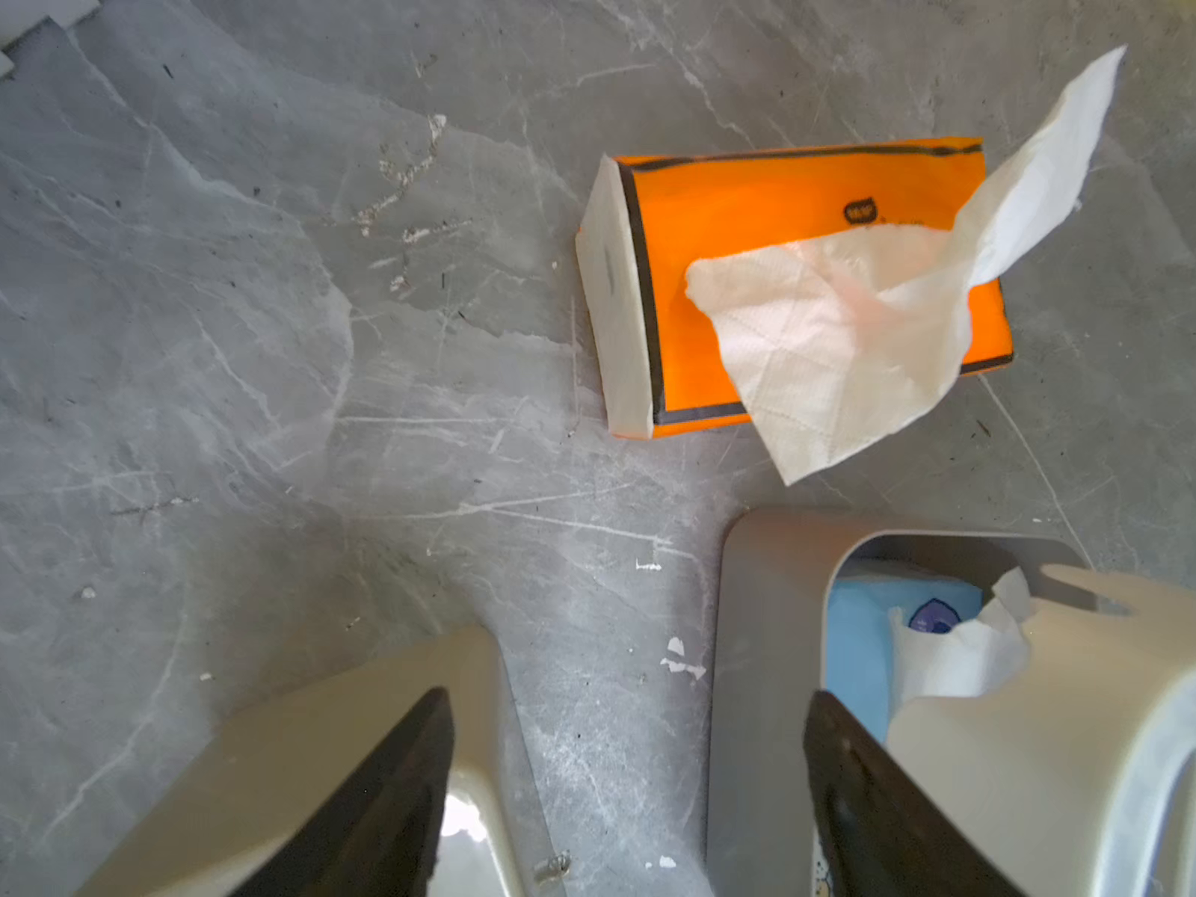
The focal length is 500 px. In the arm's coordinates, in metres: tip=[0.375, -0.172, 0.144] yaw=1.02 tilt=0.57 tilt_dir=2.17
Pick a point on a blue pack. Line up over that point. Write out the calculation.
Blue pack: at (859, 643)
Going straight down, the gripper lands at: (544, 569)
Error right in the picture ≈ 0.115 m
Error up in the picture ≈ -0.022 m
Picture right, in the arm's axes = (cos(yaw), sin(yaw)) = (cos(1.02), sin(1.02)) = (0.523, 0.852)
Picture up, in the arm's axes = (-sin(yaw), cos(yaw)) = (-0.852, 0.523)
Move = error right × picture right + error up × picture up = 0.115 × (0.523, 0.852) + (-0.022) × (-0.852, 0.523) = (0.079, 0.086) m
Target = tip + move = (0.375, -0.172) + (0.079, 0.086) = (0.454, -0.086) m
Distance to move = √(0.079² + 0.086²) = 0.117 m
Lined up before moving (within 0.02 m)? 0.117 ≥ 0.02, so no
